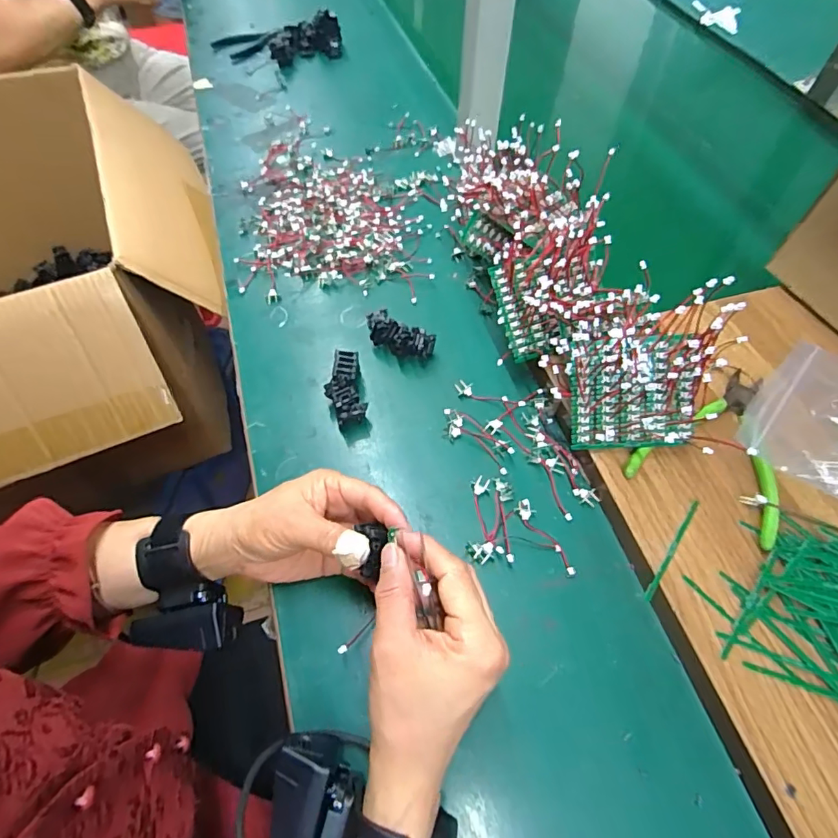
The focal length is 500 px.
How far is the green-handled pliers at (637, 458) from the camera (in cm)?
38.3
